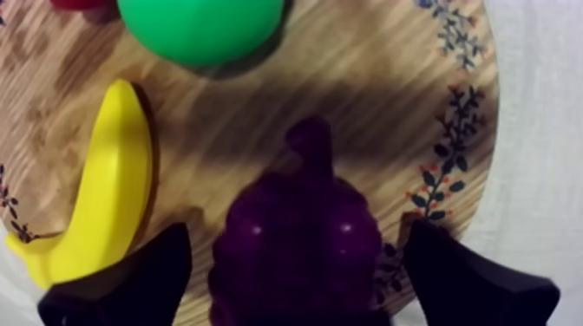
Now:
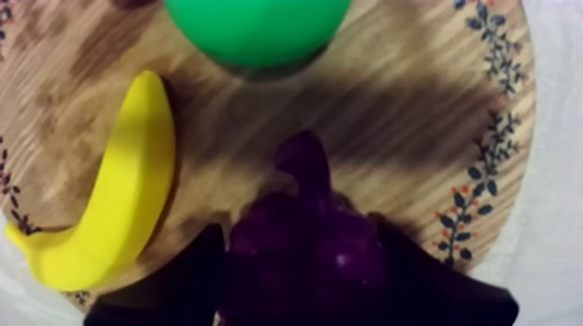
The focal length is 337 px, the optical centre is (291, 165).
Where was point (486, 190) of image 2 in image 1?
[455, 166]
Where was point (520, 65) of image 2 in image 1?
[476, 38]
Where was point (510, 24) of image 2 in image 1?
[462, 0]
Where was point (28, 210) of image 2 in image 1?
[26, 220]
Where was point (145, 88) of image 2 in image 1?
[118, 94]
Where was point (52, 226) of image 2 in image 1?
[49, 233]
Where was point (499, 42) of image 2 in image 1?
[451, 18]
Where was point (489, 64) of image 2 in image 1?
[444, 40]
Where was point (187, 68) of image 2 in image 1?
[157, 74]
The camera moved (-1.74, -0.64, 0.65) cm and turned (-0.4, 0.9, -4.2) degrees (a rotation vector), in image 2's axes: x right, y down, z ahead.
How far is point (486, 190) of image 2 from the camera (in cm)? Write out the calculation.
In image 1: (455, 166)
Lens distortion: too large to triangulate
Depth ~ 13.8 cm
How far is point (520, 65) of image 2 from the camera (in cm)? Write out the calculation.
In image 1: (476, 38)
Lens distortion: too large to triangulate
Depth ~ 11.9 cm
